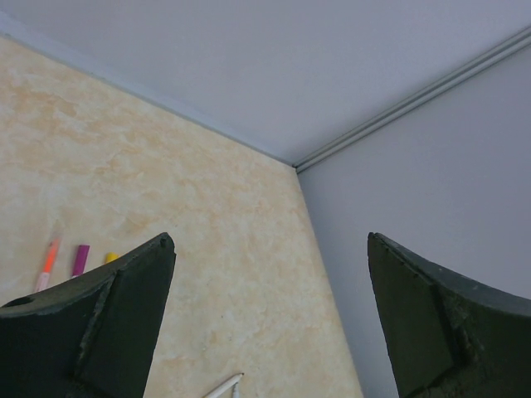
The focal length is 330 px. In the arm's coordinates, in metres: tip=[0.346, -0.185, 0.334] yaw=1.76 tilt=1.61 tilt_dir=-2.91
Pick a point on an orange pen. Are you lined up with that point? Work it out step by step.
Orange pen: pixel (54, 246)
Spot straight below the gripper: (25, 372)
Gap right in the picture: about -0.033 m (measured parallel to the ground, though from here the point appears right of the landing spot)
Gap up in the picture: about 0.123 m
Picture right, in the arm's axes = (cos(yaw), sin(yaw)) = (cos(1.76), sin(1.76)) = (-0.188, 0.982)
Picture up, in the arm's axes = (-sin(yaw), cos(yaw)) = (-0.982, -0.188)
Move = gap right * picture right + gap up * picture up = -0.033 * (-0.188, 0.982) + 0.123 * (-0.982, -0.188) = (-0.115, -0.056) m
New position = tip + move = (0.346, -0.185) + (-0.115, -0.056) = (0.231, -0.241) m
Length of the move = sqrt((-0.115)^2 + (-0.056)^2) = 0.128 m
Lined up (within 0.02 m)? 0.128 >= 0.02, so no
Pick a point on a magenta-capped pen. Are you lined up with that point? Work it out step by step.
Magenta-capped pen: pixel (81, 254)
Spot straight below the gripper: (25, 372)
Gap right in the picture: about -0.005 m (measured parallel to the ground, though from here the point appears right of the landing spot)
Gap up in the picture: about 0.124 m
Picture right, in the arm's axes = (cos(yaw), sin(yaw)) = (cos(1.76), sin(1.76)) = (-0.188, 0.982)
Picture up, in the arm's axes = (-sin(yaw), cos(yaw)) = (-0.982, -0.188)
Move = gap right * picture right + gap up * picture up = -0.005 * (-0.188, 0.982) + 0.124 * (-0.982, -0.188) = (-0.121, -0.028) m
New position = tip + move = (0.346, -0.185) + (-0.121, -0.028) = (0.225, -0.213) m
Length of the move = sqrt((-0.121)^2 + (-0.028)^2) = 0.124 m
Lined up (within 0.02 m)? 0.124 >= 0.02, so no
